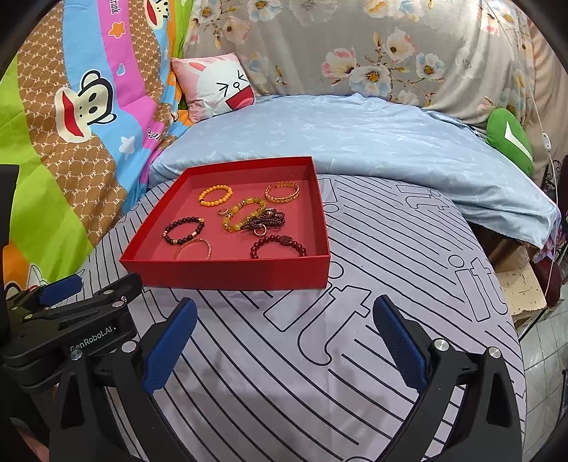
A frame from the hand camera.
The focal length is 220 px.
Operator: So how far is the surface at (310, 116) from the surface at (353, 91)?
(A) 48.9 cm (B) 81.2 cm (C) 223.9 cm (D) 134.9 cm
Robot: (A) 48.9 cm
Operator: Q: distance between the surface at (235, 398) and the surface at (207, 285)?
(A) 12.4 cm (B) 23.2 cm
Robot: (A) 12.4 cm
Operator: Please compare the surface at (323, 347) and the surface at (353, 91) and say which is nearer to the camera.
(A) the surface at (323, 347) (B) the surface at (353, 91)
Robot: (A) the surface at (323, 347)
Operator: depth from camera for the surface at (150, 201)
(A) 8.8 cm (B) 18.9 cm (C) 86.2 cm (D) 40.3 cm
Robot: (D) 40.3 cm
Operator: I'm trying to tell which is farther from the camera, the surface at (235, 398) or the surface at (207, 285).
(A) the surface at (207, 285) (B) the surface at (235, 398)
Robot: (A) the surface at (207, 285)
